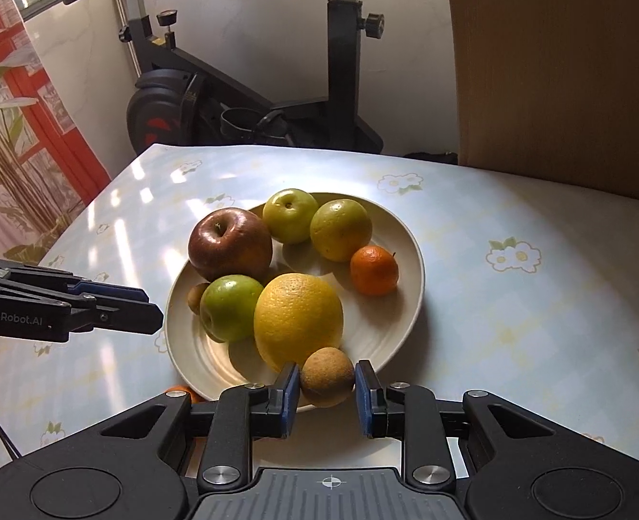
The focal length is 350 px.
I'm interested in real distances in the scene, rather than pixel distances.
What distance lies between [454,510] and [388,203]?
0.304 m

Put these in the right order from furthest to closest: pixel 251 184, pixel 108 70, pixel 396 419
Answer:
pixel 108 70, pixel 251 184, pixel 396 419

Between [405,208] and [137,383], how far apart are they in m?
0.280

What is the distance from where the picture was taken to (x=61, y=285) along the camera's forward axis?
0.660ft

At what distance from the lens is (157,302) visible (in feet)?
1.035

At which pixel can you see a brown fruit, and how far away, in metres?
(327, 375), 0.131 metres

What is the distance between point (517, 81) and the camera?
274 mm

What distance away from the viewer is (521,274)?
24.2 cm

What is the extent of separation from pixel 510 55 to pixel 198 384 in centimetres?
37.8

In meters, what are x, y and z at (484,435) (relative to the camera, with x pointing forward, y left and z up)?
(0.065, -0.036, -0.037)

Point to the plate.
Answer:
[392,330]

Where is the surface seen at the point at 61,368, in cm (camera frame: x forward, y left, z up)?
(29.0, 27.0, -10.6)

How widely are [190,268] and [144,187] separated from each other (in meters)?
0.277

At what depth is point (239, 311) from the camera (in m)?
0.233

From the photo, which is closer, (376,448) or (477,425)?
(477,425)

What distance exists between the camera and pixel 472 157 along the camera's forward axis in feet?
1.191

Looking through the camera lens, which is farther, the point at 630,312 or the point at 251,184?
the point at 251,184

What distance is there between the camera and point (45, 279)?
19.5cm

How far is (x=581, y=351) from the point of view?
18.7 cm
